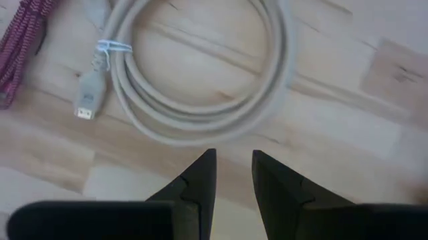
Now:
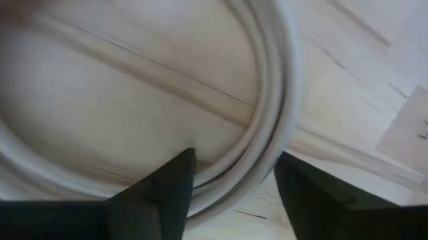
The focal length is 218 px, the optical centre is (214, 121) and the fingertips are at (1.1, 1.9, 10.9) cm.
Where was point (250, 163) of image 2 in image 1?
[258, 97]
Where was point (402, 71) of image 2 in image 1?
[367, 31]
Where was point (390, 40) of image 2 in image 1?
[352, 12]
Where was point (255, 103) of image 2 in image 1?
[265, 60]
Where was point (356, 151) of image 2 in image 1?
[342, 90]
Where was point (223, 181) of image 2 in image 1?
[238, 109]
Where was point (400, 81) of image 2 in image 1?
[367, 38]
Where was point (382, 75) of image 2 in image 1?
[352, 34]
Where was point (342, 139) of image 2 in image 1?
[329, 81]
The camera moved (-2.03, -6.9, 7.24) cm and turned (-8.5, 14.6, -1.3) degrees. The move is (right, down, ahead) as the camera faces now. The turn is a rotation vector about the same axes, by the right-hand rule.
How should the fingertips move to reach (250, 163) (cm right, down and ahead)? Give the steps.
In image 1: (258, 97)
Lens distortion: small
With the camera's turn undone = (258, 97) rotated by (8.5, -14.6, 1.3) degrees = (203, 64)
Shift in y = 64 - 163 = -99 px
Pixels from centre = 64 - 121 = -57 px
Depth = (focal length × move down - pixels from centre × move ahead) / shift = (218 × (-6.9) - (-57) × 7.24) / (-99) = (-1504.2 - (-412.68)) / (-99) = -1091.52 / (-99) = 11.0 cm
Right of the camera = (x - centre x) × depth / focal length = (250 - 214) × 11.0 / 218 = 1.8 cm
Down from the camera = (y - centre y) × depth / focal length = (163 - 121) × 11.0 / 218 = 2.1 cm
From the fingertips = (right, down, depth) - fingertips = (1.8, 2.1, 11.0) - (1.1, 1.9, 10.9) = (0.7, 0.2, 0.1) cm
Between the fingers? yes
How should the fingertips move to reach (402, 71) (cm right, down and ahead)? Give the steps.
In image 1: (367, 31)
Lens distortion: small
With the camera's turn undone = (367, 31) rotated by (8.5, -14.6, 1.3) degrees = (305, 9)
Shift in x = 305 - 402 = -97 px
Pixels from centre = 305 - 214 = 91 px
Depth = (focal length × move right - pixels from centre × move ahead) / shift = (218 × (-2.03) - 91 × 7.24) / (-97) = (-442.54 - 658.84) / (-97) = -1101.38 / (-97) = 11.4 cm
Right of the camera ≈ 10.0 cm
Down from the camera ≈ -2.6 cm
From the fingertips = (right, down, depth) - fingertips = (10.0, -2.6, 11.4) - (1.1, 1.9, 10.9) = (8.9, -4.5, 0.5) cm
Between the fingers? no
